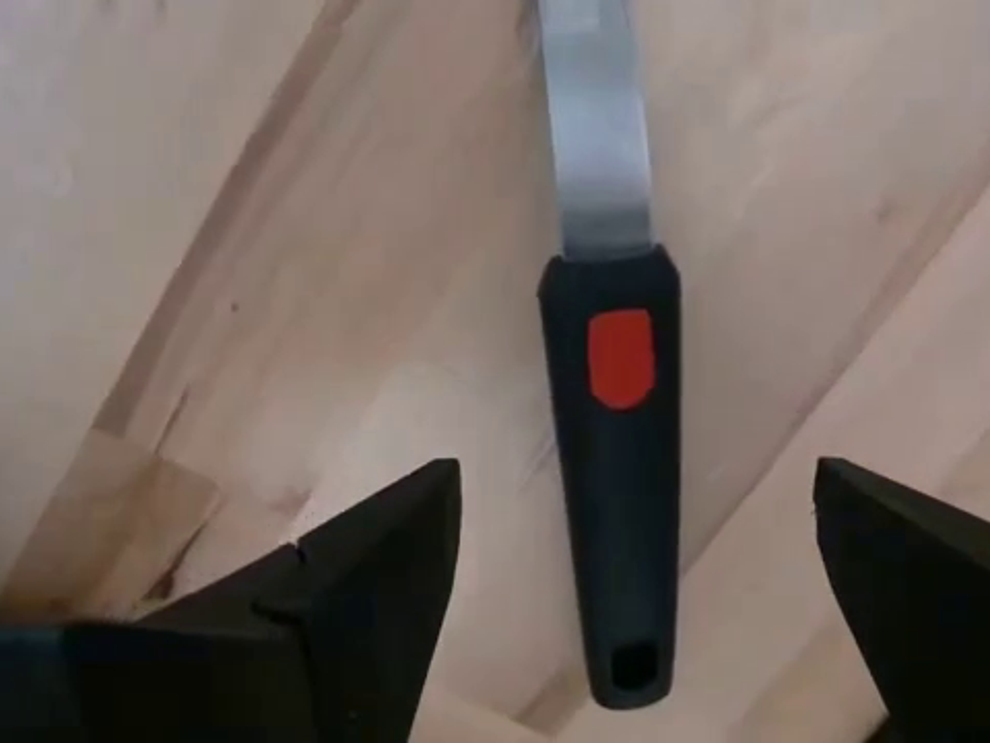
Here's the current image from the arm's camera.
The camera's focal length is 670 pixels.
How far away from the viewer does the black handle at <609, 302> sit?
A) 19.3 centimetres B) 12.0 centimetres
B)
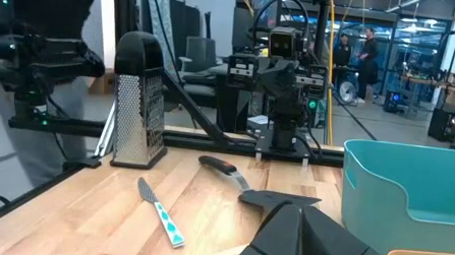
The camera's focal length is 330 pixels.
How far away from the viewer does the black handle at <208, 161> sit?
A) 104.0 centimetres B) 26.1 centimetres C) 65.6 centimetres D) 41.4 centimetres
C)
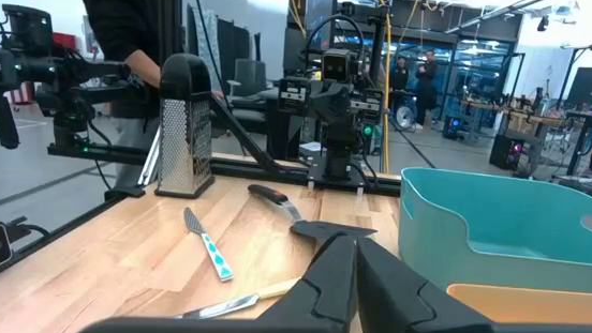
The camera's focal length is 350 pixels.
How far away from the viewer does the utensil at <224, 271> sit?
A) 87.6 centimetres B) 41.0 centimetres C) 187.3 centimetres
B)
